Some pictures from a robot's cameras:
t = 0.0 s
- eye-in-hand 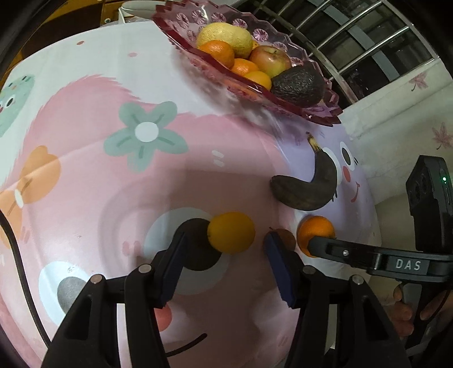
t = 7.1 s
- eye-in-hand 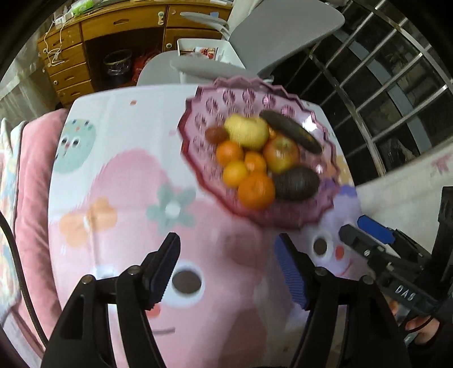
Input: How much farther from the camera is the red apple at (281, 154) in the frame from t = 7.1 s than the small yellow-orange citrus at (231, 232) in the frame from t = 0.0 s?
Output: 135 mm
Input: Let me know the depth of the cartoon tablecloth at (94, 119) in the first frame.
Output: 112 mm
